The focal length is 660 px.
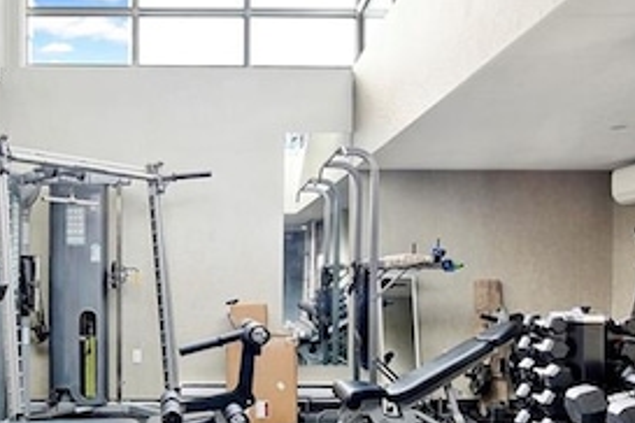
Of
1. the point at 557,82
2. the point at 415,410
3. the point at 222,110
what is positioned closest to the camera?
the point at 557,82

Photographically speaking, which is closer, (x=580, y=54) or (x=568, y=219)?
(x=580, y=54)

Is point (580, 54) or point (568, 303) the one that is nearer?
point (580, 54)

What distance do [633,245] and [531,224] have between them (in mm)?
873

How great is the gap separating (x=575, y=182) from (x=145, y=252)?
4.01 meters

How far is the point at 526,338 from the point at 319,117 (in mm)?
3177

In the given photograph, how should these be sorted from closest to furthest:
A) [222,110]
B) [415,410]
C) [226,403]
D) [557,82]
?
[226,403], [557,82], [415,410], [222,110]

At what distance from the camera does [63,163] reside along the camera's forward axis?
4553 mm

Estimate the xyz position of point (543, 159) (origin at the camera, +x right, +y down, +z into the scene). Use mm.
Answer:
(1874, -408, 5959)

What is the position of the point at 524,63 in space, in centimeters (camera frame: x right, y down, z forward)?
(99, -70, 347)

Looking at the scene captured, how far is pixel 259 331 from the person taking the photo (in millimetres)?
2994

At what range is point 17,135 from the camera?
5.62 m

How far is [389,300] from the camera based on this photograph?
19.9ft

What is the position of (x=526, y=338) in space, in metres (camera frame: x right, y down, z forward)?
(1.07, 0.68, 3.53)

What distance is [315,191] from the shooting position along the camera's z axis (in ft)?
19.6

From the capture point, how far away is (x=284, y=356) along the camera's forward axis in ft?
17.1

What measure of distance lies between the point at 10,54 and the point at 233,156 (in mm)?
2229

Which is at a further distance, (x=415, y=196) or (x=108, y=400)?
(x=415, y=196)

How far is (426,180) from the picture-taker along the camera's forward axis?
624 cm

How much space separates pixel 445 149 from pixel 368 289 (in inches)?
54.7

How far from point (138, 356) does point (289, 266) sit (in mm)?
1580

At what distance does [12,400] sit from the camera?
385 centimetres

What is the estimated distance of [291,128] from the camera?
6029 mm
